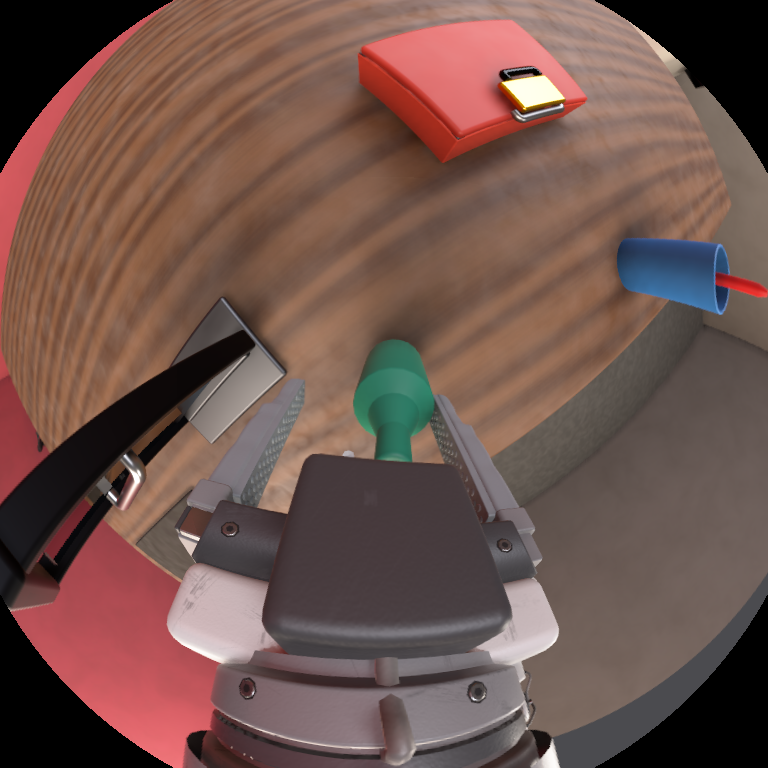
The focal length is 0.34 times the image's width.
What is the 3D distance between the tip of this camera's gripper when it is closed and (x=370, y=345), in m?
0.071

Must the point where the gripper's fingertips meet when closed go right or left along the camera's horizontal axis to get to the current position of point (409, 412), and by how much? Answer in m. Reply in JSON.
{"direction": "right", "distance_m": 0.023}

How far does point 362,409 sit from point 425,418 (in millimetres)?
36

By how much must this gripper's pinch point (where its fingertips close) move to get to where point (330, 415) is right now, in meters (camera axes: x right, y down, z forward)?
(-0.041, 0.021, 0.082)

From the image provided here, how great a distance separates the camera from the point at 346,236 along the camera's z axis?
0.619 feet

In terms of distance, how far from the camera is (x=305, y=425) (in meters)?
0.253

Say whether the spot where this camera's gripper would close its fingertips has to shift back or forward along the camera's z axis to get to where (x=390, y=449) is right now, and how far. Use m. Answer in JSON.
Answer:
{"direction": "back", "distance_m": 0.067}

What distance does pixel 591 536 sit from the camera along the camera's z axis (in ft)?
3.193

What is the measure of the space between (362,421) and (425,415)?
0.036 meters

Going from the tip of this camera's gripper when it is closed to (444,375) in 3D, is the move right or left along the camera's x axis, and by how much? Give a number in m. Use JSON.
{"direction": "right", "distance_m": 0.066}

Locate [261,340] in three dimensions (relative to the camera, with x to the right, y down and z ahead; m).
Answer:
(-0.110, -0.039, 0.218)

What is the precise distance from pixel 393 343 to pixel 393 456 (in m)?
0.114

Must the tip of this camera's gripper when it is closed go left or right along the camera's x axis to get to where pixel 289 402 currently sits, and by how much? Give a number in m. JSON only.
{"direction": "left", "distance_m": 0.038}

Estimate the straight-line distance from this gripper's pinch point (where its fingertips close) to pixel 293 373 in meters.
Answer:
0.098

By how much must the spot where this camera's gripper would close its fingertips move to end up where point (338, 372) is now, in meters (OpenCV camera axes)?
(-0.030, -0.020, 0.065)

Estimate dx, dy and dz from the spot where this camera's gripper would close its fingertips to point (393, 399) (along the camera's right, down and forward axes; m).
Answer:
(0.015, -0.002, -0.035)

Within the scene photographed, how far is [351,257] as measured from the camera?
19.6cm

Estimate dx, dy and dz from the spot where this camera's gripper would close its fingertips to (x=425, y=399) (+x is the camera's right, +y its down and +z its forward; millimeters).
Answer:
(33, -1, -24)

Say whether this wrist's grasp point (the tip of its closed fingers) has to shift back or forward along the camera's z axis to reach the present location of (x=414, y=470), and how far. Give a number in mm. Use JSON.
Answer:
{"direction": "back", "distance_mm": 120}

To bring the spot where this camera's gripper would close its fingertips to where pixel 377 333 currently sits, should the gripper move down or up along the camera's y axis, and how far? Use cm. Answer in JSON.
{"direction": "up", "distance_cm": 5.2}
